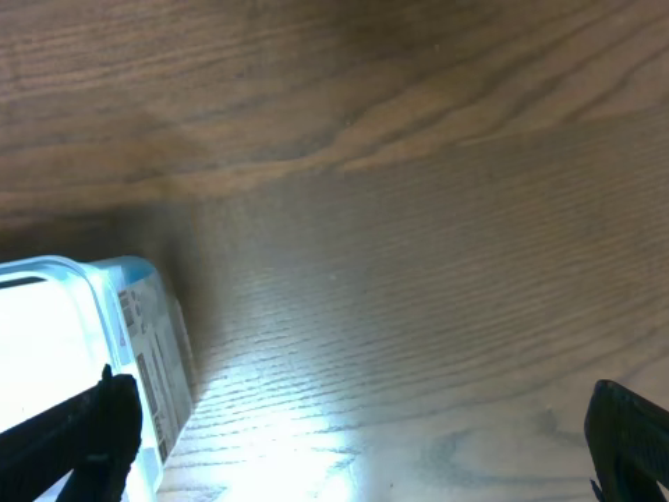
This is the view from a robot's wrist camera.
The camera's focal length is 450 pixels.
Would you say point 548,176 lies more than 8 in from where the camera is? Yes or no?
Yes
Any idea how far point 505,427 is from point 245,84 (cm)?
27.1 cm
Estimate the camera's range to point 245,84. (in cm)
26.9 cm
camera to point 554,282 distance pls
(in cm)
28.0 cm
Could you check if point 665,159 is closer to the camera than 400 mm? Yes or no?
Yes
